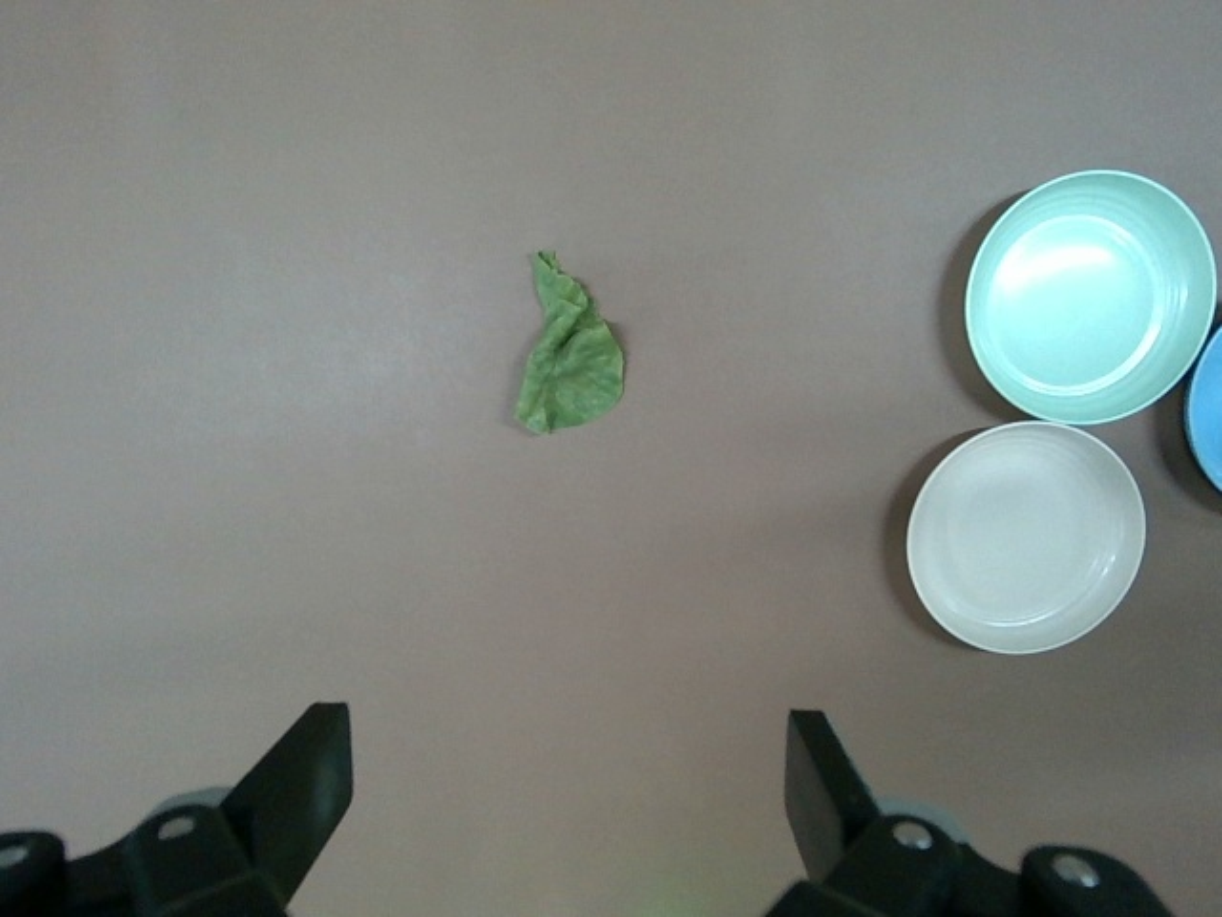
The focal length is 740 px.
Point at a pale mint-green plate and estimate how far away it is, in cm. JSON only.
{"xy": [1093, 285], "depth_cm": 59.7}
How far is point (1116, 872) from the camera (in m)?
0.095
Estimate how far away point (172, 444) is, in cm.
62.9
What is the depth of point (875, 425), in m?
0.622
